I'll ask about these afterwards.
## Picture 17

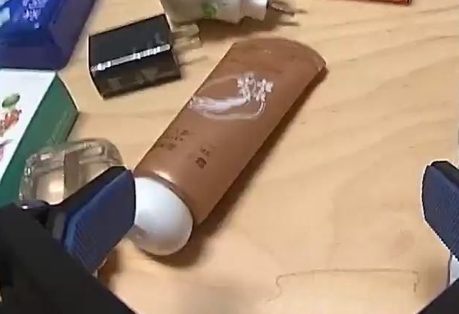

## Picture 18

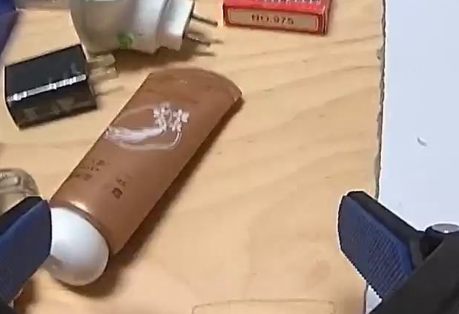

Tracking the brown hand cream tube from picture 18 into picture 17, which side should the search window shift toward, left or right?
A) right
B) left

A) right

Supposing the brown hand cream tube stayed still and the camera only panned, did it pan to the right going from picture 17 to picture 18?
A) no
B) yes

B) yes

